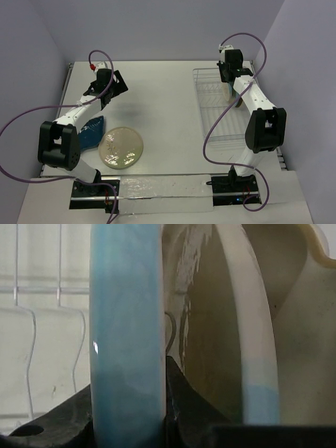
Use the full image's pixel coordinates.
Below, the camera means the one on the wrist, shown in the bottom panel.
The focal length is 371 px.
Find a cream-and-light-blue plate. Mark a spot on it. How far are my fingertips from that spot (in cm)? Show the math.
Where the fingertips would meet: pixel (145, 363), depth ~ 14.9 cm
Cream-and-light-blue plate: pixel (127, 310), depth ~ 8.0 cm
Ahead = object depth - fingertip depth = 8.0 - 14.9 = -6.9 cm
Right of the fingertips ~ -0.1 cm
Down from the fingertips ~ -2.0 cm
Straight-line distance = sqrt(ahead**2 + right**2 + down**2) = sqrt((-6.9)**2 + (-0.1)**2 + (-2.0)**2) = 7.2 cm
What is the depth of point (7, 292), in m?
0.285
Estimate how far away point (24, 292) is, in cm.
28.9
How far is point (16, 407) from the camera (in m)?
0.292
